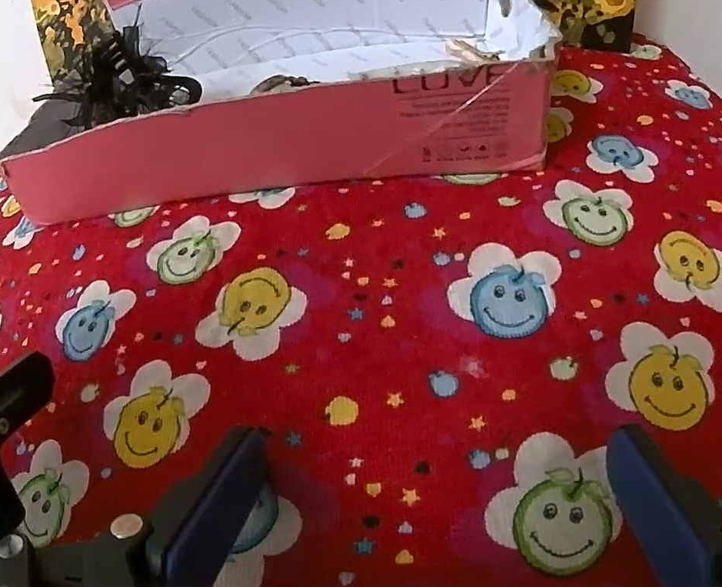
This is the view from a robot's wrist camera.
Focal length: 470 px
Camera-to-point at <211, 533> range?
3.1 inches

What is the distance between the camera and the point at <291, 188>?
7.9 inches

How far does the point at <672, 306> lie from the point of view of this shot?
5.3 inches

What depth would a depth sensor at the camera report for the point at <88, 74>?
8.0 inches

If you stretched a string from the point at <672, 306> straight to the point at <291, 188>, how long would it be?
6.3 inches

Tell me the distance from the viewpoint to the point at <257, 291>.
6.6 inches

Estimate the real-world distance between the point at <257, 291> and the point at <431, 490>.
3.6 inches

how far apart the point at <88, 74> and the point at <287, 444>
8.6 inches

